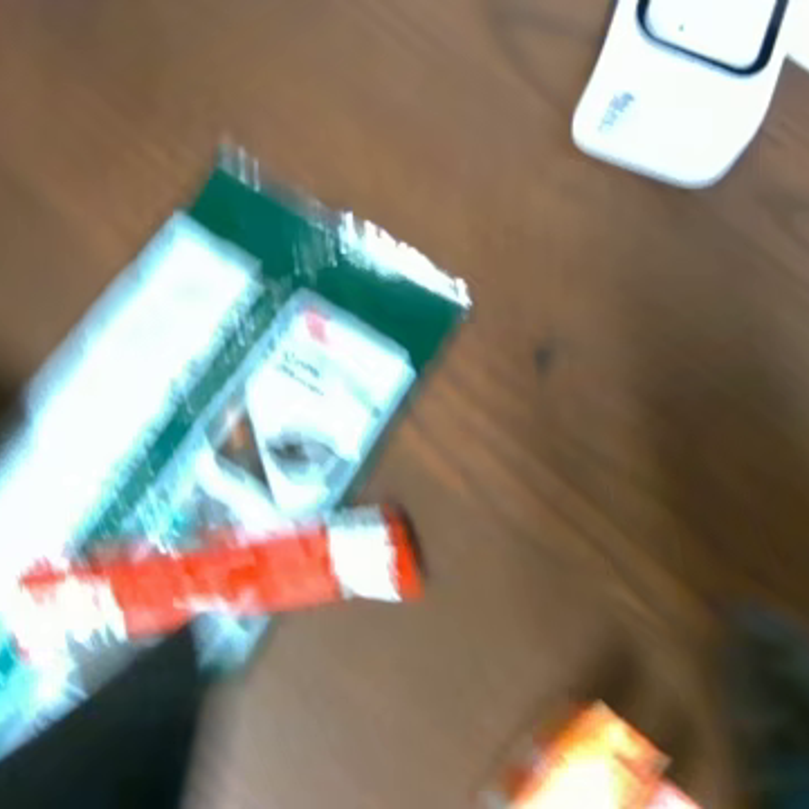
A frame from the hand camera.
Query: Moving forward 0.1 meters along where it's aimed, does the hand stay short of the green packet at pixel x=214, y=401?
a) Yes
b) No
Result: a) Yes
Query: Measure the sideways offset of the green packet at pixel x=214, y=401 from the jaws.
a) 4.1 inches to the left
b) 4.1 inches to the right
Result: a) 4.1 inches to the left
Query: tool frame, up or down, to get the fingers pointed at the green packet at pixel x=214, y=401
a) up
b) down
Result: b) down
